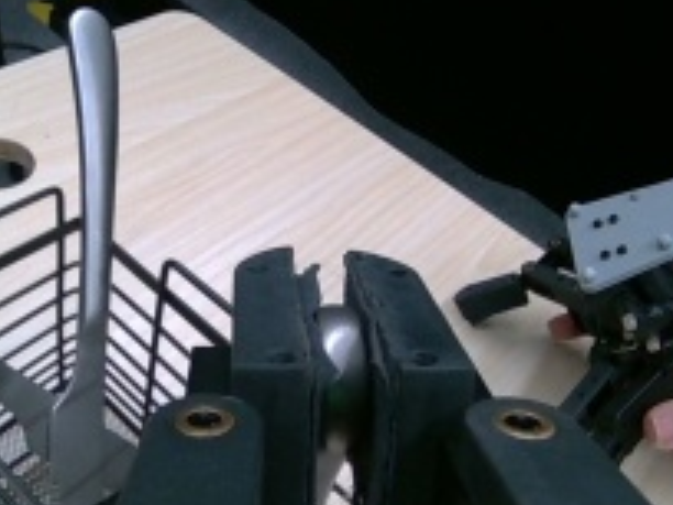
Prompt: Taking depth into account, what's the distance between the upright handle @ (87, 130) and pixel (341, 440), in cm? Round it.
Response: 18 cm

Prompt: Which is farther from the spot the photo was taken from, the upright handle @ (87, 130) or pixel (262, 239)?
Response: Pixel (262, 239)

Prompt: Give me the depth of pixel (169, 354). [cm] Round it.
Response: 38 cm

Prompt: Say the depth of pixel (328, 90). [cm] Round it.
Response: 156 cm

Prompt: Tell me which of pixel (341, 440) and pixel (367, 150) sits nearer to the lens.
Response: Pixel (341, 440)

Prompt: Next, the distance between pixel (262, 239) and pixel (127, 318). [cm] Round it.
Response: 11 cm

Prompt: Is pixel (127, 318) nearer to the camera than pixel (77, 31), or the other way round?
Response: Pixel (77, 31)

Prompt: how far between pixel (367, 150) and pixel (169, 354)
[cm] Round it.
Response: 24 cm

